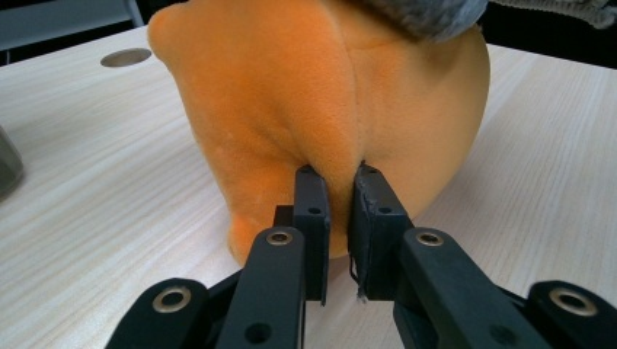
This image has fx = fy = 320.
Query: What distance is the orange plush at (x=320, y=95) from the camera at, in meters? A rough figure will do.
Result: 0.10 m from the camera.
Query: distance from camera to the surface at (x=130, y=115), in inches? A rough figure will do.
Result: Looks like 9 in.
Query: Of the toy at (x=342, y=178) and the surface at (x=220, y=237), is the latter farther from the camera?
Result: yes
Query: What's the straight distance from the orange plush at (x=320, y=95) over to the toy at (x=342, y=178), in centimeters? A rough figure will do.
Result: I'd say 3 cm.
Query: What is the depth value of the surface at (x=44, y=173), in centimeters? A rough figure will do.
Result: 19 cm from the camera.
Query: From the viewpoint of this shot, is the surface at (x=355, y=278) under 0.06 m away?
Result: no
